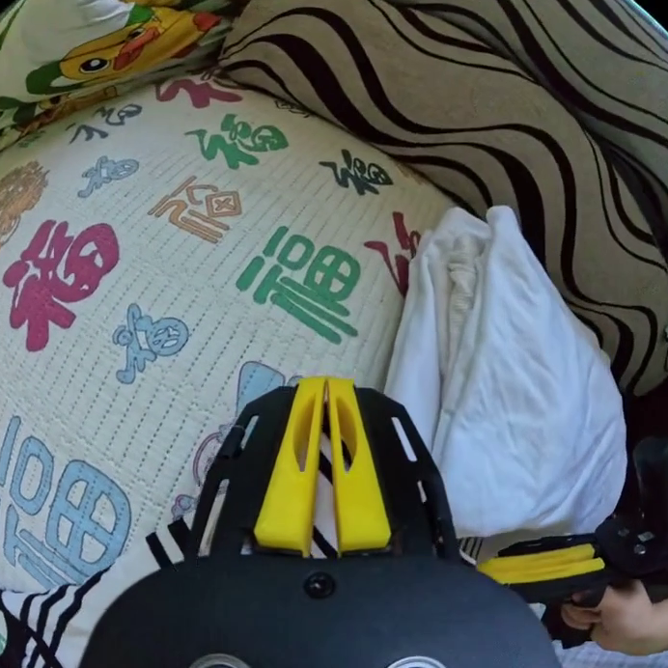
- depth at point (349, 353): 22.1 centimetres
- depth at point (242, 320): 20.1 centimetres
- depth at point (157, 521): 12.6 centimetres
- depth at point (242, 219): 23.7 centimetres
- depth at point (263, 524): 5.6 centimetres
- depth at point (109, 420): 14.1 centimetres
